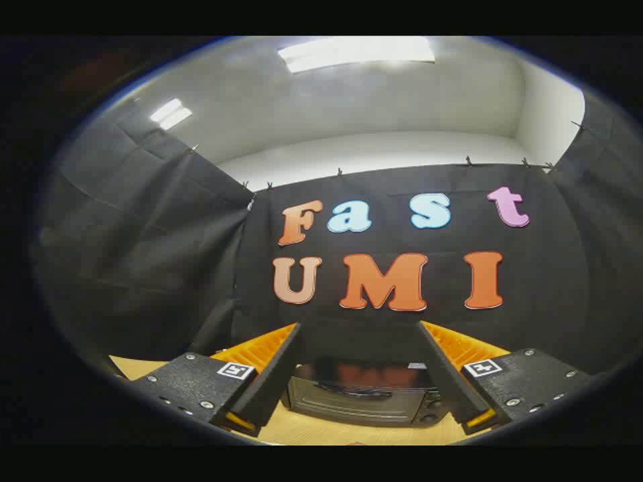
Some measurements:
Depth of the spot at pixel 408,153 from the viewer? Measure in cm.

I'd estimate 176.6 cm.

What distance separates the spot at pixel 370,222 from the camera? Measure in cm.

Close to 105.8 cm.

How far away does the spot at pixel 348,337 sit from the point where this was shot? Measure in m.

Maybe 0.904 m.

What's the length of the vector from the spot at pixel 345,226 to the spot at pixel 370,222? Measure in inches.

approx 5.1 in

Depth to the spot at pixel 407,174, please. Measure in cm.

I'd say 106.7 cm.

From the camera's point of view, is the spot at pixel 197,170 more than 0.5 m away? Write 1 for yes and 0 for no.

1

